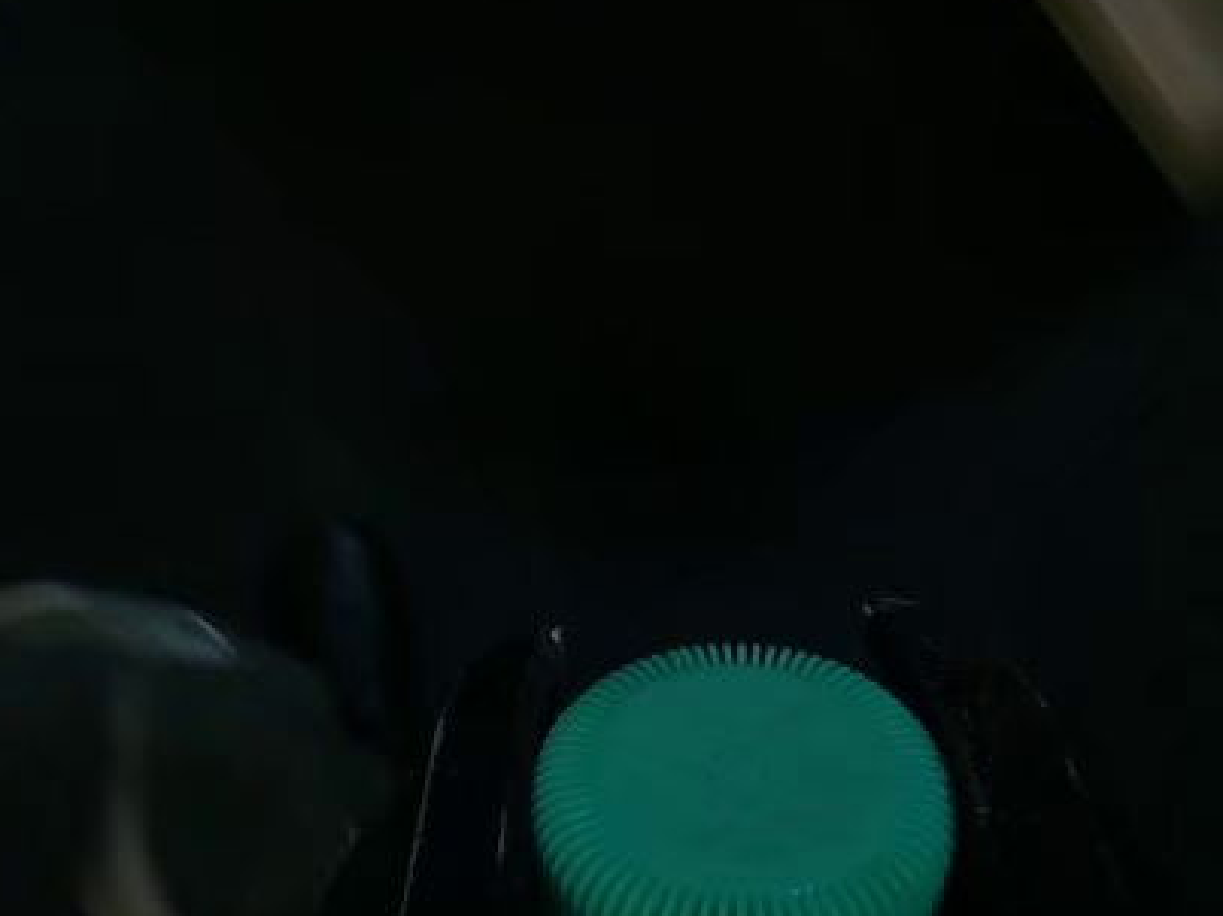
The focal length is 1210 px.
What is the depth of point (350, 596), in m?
0.59
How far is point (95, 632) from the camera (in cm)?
29.0
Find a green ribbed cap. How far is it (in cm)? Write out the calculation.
Pixel: (741, 799)
Endpoints: (547, 870), (945, 870)
Span in the image = 945 − 547 = 398 px
True span ≈ 2.3 cm
Distance = focal length × true span ÷ span in the image = 1210 × 2.3 ÷ 398 = 7.0 cm
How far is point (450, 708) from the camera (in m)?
0.09
